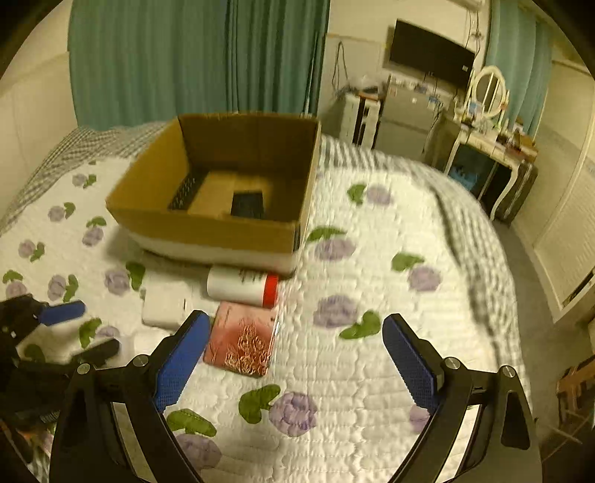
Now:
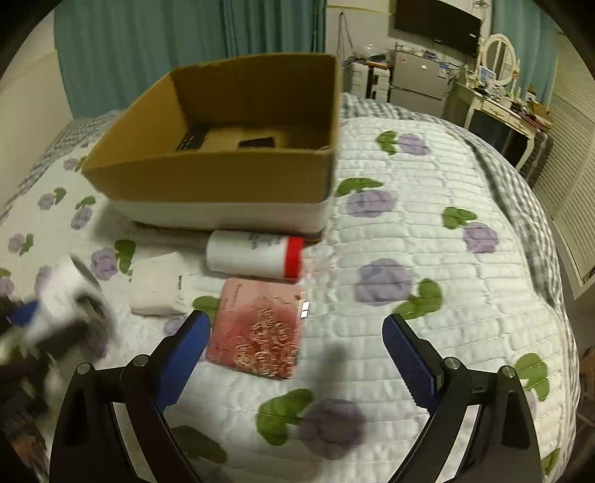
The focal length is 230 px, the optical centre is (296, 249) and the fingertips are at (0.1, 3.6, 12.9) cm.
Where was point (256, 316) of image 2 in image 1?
[241, 331]
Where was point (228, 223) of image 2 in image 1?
[223, 260]
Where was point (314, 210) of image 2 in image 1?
[287, 256]
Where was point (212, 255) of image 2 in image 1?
[210, 285]
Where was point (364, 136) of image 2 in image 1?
[338, 187]
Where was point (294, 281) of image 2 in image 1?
[271, 307]
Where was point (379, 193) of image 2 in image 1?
[342, 240]
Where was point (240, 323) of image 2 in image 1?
[230, 335]
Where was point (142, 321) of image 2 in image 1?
[151, 330]
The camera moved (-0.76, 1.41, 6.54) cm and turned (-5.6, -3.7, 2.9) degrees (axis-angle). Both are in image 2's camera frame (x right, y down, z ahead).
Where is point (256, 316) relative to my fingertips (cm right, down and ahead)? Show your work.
Same point in image 1: (241, 331)
Lens distortion: small
With the camera's turn undone = (241, 331) rotated by (5.6, 3.7, -2.9) degrees = (261, 308)
Disparity in y = 308 - 316 = -8 px, too small to triangulate
Depth by eye: about 16.2 cm
Right of the camera: about -3.0 cm
Down from the camera: about 4.9 cm
From the fingertips = (right, down, depth) - fingertips = (-3.0, 4.9, 16.2) - (0.1, 3.6, 12.9) = (-3.1, 1.3, 3.3) cm
Is that point where the fingertips would close? no
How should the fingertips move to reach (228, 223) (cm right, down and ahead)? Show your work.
Same point in image 1: (223, 260)
Lens distortion: too large to triangulate
Depth by eye: about 17.6 cm
Right of the camera: about -5.5 cm
Down from the camera: about -2.1 cm
From the fingertips = (right, down, depth) - fingertips = (-5.5, -2.1, 17.6) - (0.1, 3.6, 12.9) = (-5.6, -5.7, 4.7) cm
Is that point where the fingertips would close? no
